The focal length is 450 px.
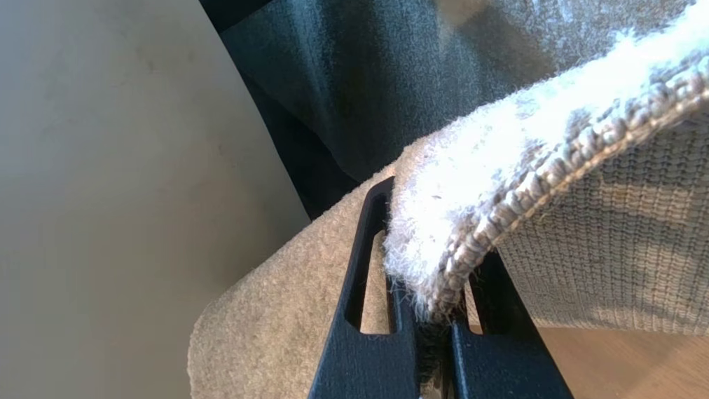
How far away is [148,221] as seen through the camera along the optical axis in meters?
0.22

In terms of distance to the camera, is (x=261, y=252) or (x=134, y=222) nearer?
(x=134, y=222)

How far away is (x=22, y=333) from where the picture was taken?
0.677 ft

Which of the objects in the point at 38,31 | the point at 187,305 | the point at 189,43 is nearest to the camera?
the point at 38,31

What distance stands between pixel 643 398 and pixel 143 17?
1.496 feet

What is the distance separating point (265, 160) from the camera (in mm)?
257

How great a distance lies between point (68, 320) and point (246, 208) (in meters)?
0.10

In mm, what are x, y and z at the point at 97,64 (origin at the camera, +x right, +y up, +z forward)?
(-93, 49, 170)

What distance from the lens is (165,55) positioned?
18.7 centimetres

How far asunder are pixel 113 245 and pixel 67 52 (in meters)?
0.09

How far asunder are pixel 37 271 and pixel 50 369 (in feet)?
0.20

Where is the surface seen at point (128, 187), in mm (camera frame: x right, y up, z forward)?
(-97, 5, 202)

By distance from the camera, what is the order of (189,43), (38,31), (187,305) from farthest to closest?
1. (187,305)
2. (189,43)
3. (38,31)

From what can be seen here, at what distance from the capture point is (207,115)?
21.4 cm

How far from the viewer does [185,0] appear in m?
0.19

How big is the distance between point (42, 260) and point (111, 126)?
0.213 feet

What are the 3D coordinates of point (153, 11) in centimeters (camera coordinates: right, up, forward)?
(-7.6, 7.1, 17.8)

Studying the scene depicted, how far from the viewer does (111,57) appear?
6.78 inches

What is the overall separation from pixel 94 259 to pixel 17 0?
108 mm

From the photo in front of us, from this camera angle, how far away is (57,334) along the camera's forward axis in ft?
0.71

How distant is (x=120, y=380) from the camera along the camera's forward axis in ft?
0.84

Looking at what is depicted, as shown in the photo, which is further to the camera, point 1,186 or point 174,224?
point 174,224

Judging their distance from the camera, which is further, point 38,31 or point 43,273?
point 43,273
